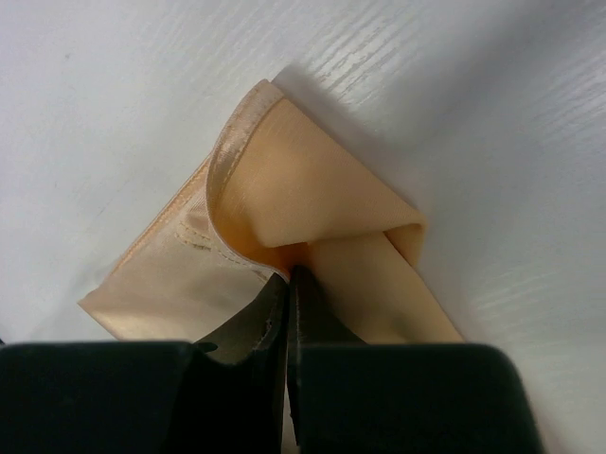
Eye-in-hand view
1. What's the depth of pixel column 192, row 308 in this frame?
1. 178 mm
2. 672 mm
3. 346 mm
1
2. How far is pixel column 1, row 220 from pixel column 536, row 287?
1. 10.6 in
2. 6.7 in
1
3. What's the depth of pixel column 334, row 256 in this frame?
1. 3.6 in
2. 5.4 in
2
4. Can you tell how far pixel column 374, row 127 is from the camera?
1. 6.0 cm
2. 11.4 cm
2
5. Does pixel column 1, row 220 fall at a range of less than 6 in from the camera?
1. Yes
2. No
2
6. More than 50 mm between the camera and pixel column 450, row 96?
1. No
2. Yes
2
